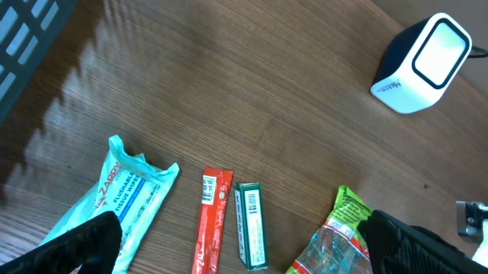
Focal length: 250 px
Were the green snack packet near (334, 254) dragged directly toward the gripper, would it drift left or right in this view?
left

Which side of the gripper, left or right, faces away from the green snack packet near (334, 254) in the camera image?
left

